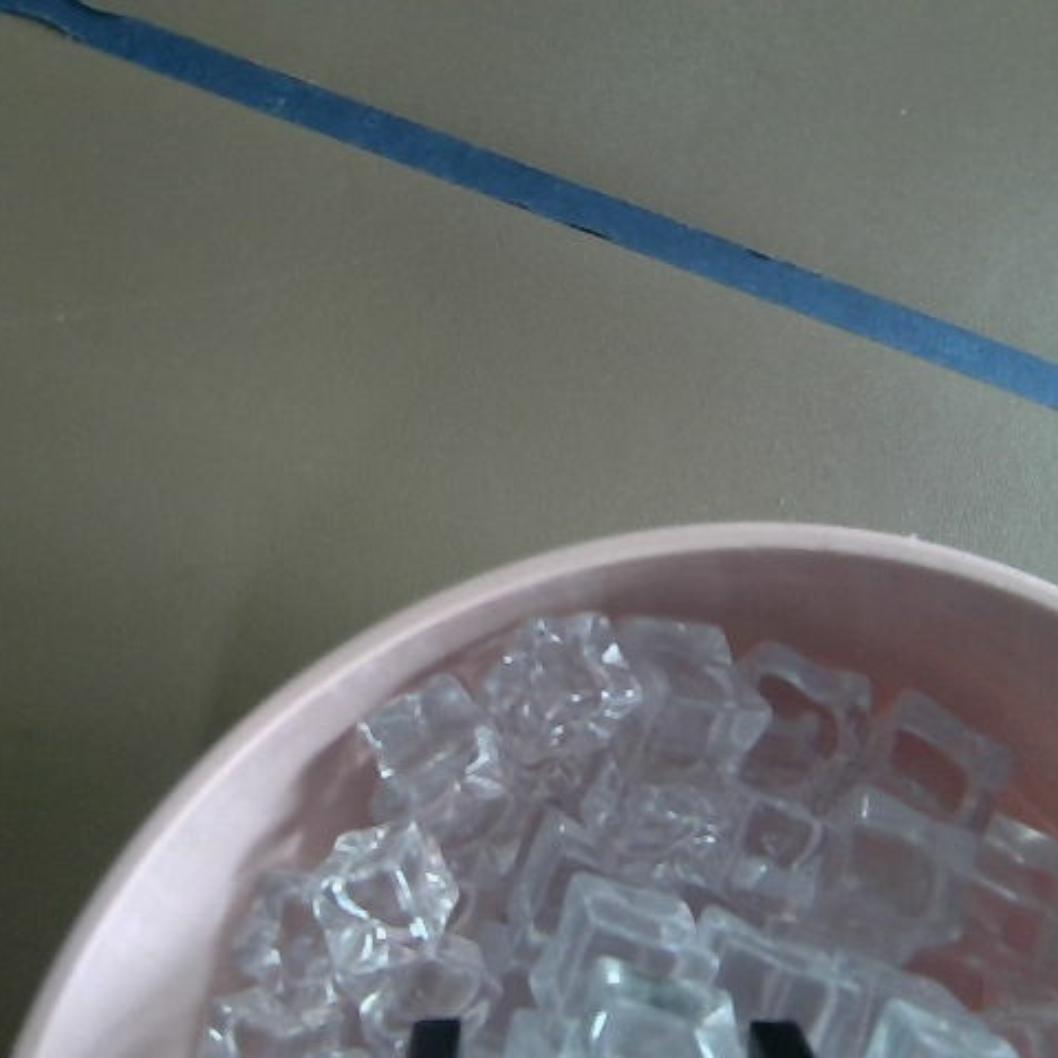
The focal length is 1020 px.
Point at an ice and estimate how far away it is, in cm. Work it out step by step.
Pixel: (384, 902)
Endpoints: (323, 924), (452, 879)
Span in pixels = sqrt((452 - 323)^2 + (924 - 879)^2) = 137 px
True span ≈ 2.3 cm
Depth = focal length * true span / span in pixels = 1020 * 2.3 / 137 = 17.1 cm
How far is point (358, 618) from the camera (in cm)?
22.9
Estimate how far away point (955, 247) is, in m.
0.240
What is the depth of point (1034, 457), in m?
0.238
